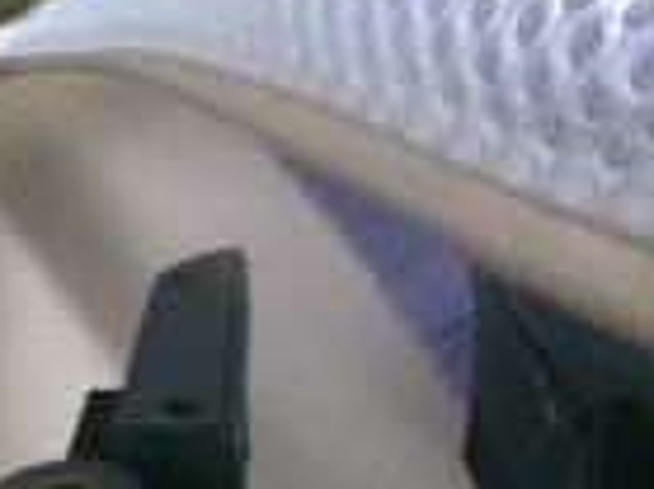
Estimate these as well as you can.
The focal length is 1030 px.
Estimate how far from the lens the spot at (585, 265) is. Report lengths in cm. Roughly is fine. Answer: 7 centimetres
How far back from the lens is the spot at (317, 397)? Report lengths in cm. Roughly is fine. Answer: 16 centimetres
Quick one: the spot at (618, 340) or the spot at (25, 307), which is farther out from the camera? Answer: The spot at (25, 307)
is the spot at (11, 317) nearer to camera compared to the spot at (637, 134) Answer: No
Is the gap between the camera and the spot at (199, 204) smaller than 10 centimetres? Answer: No
